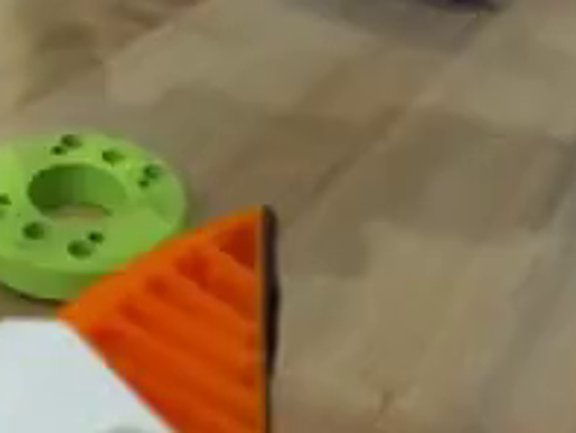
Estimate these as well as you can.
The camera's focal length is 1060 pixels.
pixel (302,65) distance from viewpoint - 57 cm
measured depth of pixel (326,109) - 54 cm
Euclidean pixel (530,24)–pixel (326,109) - 19 cm
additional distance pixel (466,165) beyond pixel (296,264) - 8 cm
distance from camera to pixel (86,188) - 43 cm
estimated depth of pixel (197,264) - 17 cm
